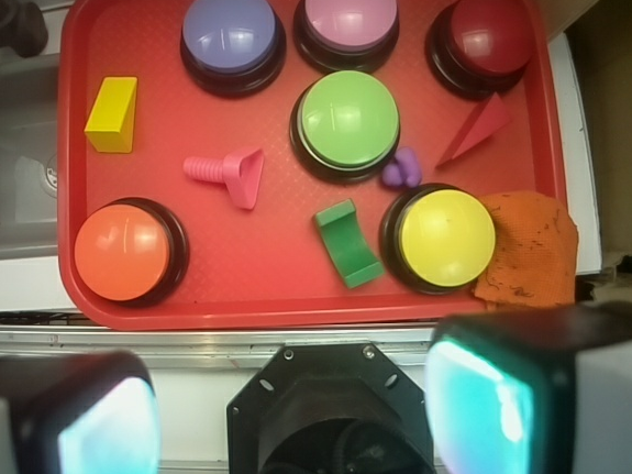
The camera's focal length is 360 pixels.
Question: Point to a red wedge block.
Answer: (474, 129)

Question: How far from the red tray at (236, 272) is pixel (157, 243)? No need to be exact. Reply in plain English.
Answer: distance from pixel (157, 243) to the red tray at (236, 272) is roughly 3 inches

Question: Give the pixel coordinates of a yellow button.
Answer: (445, 237)

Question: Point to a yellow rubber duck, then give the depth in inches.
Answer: This image doesn't seem to have a yellow rubber duck in it.

